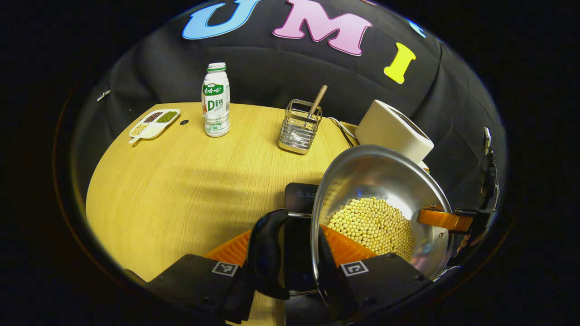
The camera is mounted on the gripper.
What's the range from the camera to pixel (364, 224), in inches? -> 6.9
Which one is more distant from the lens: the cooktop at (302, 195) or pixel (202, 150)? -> pixel (202, 150)
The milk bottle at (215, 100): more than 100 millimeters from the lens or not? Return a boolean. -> true
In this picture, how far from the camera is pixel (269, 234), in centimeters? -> 9.8
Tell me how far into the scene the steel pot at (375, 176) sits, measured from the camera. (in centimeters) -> 21.1
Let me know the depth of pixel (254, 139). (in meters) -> 0.344
